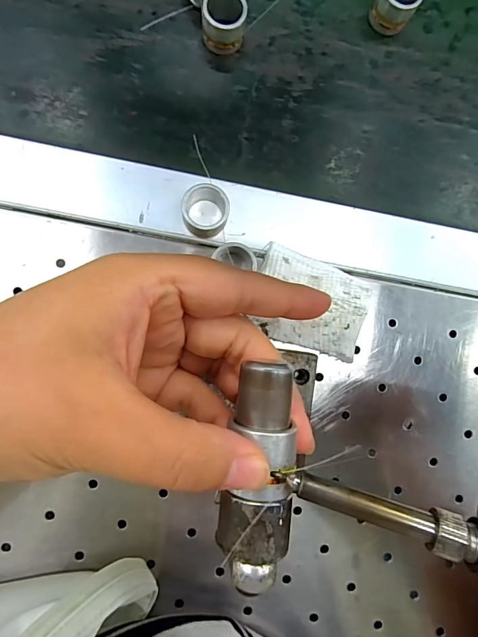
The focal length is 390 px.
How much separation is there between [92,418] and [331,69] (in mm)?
245

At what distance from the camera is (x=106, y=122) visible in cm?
22.6

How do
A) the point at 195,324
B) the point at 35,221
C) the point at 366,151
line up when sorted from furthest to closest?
1. the point at 366,151
2. the point at 35,221
3. the point at 195,324

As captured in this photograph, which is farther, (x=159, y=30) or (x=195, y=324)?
(x=159, y=30)

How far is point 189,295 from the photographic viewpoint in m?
0.14

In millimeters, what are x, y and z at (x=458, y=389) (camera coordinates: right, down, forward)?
(134, 43, 242)

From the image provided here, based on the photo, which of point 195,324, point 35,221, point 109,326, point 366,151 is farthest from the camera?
point 366,151

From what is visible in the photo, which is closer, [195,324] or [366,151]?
[195,324]

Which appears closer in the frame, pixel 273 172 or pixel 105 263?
pixel 105 263

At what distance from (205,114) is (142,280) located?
0.507 feet

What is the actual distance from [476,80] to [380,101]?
6.8cm

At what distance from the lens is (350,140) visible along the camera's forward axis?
23.8 cm

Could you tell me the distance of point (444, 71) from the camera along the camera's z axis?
9.68 inches

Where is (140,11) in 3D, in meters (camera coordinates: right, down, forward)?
(-0.060, -0.187, 0.227)

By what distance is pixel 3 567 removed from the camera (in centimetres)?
21.9

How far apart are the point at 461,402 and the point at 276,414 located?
163 millimetres

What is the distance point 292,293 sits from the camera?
15.6cm

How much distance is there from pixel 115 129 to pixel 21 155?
55 mm

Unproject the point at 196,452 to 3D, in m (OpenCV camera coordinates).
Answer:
(-0.012, 0.039, 0.114)

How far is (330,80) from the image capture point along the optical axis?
0.24 m

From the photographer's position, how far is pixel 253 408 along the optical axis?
13.5 cm

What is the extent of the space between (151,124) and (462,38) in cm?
21.1

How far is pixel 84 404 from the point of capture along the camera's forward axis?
11.0 centimetres
